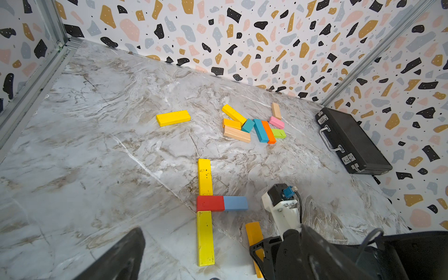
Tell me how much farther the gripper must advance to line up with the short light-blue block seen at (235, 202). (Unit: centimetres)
Counting only the direction the gripper points, the short light-blue block seen at (235, 202) is ahead of the jaw tips by 20.4 cm.

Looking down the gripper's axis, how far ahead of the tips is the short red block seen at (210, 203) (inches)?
The forward offset of the short red block seen at (210, 203) from the gripper's fingertips along the approach axis is 7.4 in.

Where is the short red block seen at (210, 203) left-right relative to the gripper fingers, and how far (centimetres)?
The off-center distance of the short red block seen at (210, 203) from the gripper centerline is 2.3 cm left.

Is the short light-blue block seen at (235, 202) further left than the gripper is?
No

